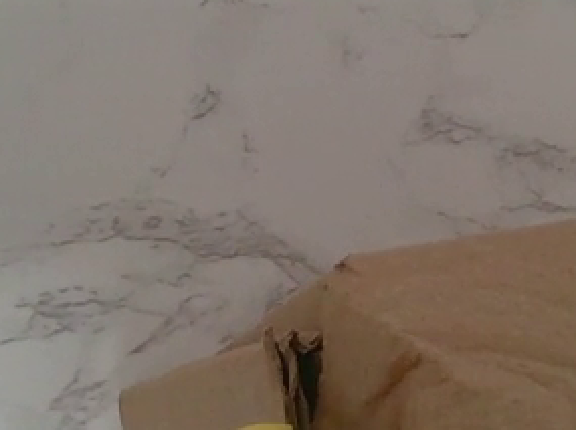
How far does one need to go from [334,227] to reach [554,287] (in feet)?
0.584

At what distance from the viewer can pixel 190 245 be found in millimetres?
259

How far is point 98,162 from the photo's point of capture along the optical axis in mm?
254

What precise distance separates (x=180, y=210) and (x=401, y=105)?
9.2cm

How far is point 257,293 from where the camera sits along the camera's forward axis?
26.3 cm

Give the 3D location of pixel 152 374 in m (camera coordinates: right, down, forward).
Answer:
(-0.041, 0.049, 0.247)

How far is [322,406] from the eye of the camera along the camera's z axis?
9.5 cm

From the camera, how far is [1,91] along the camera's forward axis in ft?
0.813

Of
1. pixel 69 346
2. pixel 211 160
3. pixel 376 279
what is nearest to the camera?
pixel 376 279

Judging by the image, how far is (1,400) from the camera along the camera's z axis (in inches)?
9.17

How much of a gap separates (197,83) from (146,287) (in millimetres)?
70

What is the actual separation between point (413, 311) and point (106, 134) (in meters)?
0.183

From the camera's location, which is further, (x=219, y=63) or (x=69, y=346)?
(x=219, y=63)

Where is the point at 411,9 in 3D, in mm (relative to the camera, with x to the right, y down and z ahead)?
(48, -79, 302)

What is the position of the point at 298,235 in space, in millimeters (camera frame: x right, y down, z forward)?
(4, 7, 272)

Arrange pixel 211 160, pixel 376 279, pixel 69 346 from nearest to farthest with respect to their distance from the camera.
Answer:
pixel 376 279 < pixel 69 346 < pixel 211 160

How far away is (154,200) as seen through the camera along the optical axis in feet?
0.844

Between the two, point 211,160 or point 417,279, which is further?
point 211,160

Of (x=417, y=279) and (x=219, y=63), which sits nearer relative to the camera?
(x=417, y=279)

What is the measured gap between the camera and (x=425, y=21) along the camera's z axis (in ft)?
0.996

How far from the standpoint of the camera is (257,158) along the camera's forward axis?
0.890 ft

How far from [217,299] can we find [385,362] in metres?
0.176
